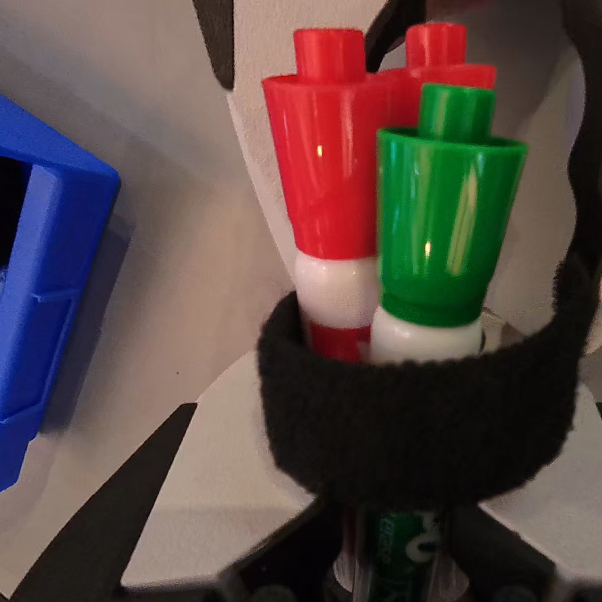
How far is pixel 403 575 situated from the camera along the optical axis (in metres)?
0.080

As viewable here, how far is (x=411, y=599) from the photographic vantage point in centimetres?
8.2

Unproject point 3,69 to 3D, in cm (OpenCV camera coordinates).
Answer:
(-14.4, -11.4, 29.0)

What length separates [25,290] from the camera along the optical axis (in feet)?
0.784

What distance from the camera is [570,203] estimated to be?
0.178 meters

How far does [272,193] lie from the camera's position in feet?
0.310

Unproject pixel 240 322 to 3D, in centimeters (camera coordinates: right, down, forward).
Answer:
(-2.8, 1.4, 25.6)

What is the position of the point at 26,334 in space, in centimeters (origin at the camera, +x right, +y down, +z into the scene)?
(-12.4, 1.9, 25.1)

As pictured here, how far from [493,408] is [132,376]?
0.271 m

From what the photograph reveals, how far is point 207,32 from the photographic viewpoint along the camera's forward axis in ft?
0.286

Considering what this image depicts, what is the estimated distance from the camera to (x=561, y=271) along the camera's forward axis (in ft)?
0.272

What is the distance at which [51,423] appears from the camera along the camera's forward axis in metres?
0.330

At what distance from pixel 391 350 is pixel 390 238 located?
1.6 cm

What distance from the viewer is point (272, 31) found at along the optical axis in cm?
8.4
